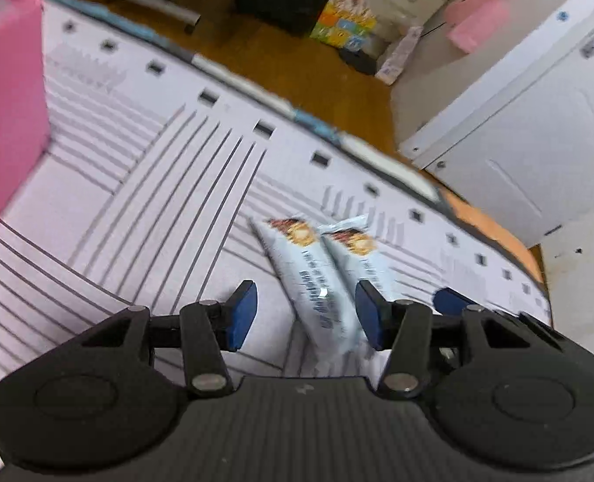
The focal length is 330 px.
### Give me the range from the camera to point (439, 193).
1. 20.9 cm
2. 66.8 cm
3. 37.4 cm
3.

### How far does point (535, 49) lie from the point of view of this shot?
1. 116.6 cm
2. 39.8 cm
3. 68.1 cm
3.

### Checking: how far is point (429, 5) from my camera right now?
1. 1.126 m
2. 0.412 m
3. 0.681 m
1.

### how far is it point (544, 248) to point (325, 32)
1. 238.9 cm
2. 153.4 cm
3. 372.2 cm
2.

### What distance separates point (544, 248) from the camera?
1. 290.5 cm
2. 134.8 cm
2.

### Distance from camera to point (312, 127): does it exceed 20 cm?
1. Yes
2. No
1.

